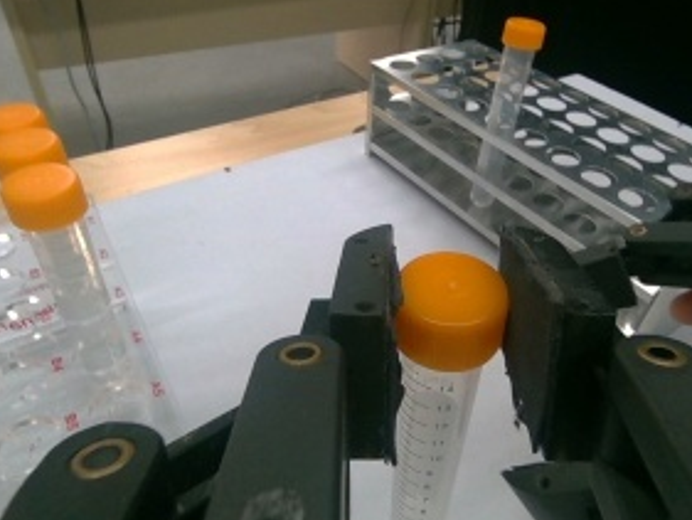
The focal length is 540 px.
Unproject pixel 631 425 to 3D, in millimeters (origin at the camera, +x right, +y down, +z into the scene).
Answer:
(35, 20, 63)

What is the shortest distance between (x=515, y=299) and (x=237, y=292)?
0.229 m

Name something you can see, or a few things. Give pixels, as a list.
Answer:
- clear plastic tube [429, 437]

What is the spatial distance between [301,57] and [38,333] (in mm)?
2386

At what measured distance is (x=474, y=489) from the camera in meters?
0.217

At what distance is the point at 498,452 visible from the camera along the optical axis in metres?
0.229

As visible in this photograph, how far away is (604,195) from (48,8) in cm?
139.7

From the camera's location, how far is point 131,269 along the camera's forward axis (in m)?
0.312

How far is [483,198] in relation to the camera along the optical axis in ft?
1.085

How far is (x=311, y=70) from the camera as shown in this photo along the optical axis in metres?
2.284

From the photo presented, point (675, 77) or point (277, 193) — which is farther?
point (675, 77)

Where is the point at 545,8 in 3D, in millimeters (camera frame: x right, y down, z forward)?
(490, -616, 1273)

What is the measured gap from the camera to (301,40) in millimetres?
2528

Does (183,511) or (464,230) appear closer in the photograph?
(183,511)

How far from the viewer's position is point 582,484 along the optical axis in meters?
0.112

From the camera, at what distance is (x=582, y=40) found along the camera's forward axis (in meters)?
1.204

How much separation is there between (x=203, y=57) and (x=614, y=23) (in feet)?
5.694

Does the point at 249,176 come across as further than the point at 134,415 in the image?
Yes
